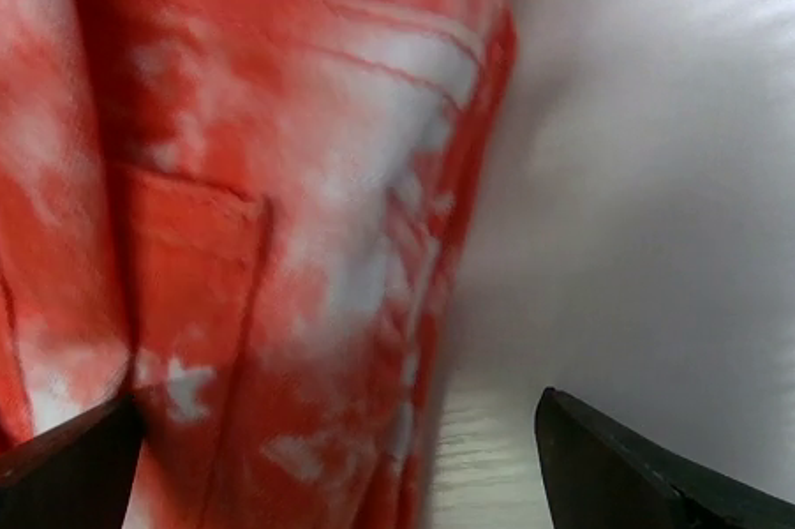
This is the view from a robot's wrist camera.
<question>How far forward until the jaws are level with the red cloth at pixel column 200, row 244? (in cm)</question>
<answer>0.9 cm</answer>
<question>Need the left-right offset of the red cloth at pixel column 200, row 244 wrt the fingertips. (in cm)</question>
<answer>2.3 cm left</answer>
